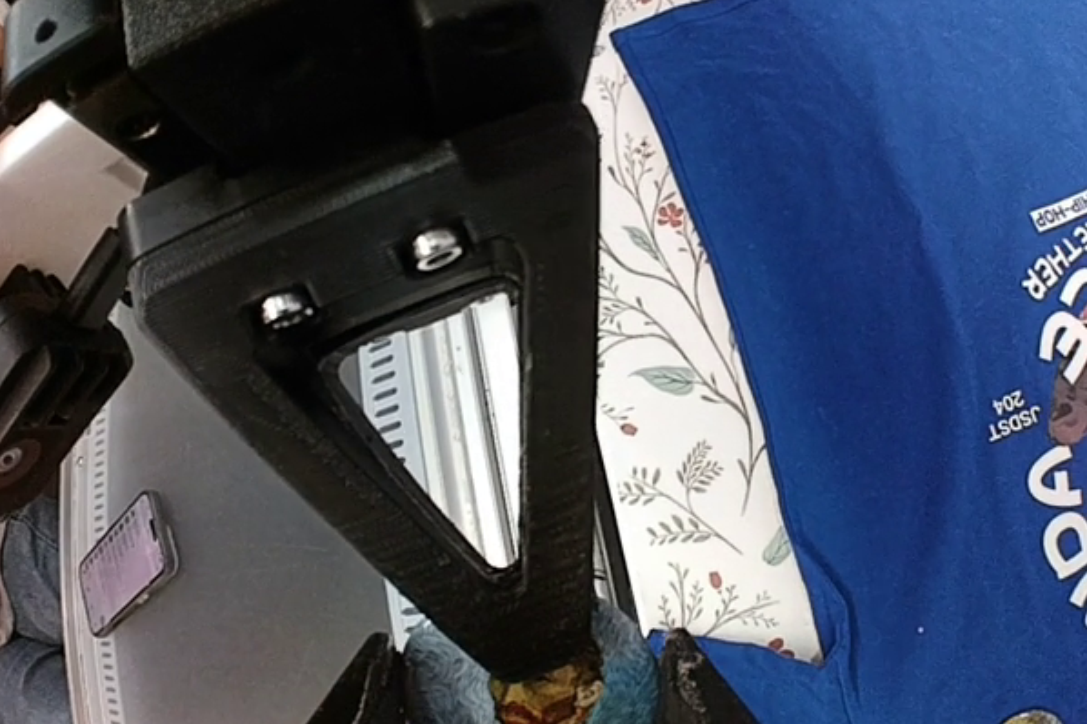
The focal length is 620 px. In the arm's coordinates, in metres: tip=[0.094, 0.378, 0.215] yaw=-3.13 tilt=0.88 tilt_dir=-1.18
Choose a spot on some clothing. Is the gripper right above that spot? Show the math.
Clothing: pixel (877, 117)
Spot straight below the gripper: (530, 659)
Offset right in the image: about 0.132 m
Offset up in the image: about 0.234 m
Image right, in the arm's axes = (cos(yaw), sin(yaw)) = (cos(-3.13), sin(-3.13)) = (-1.000, -0.012)
Image up, in the arm's axes = (-sin(yaw), cos(yaw)) = (0.012, -1.000)
Move = offset right * image right + offset up * image up = 0.132 * (-1.000, -0.012) + 0.234 * (0.012, -1.000) = (-0.129, -0.236) m
Goal = tip + move = (0.094, 0.378) + (-0.129, -0.236) = (-0.035, 0.142) m
Distance to move = sqrt((-0.129)^2 + (-0.236)^2) = 0.269 m
Lined up (within 0.02 m)? 0.269 >= 0.02, so no
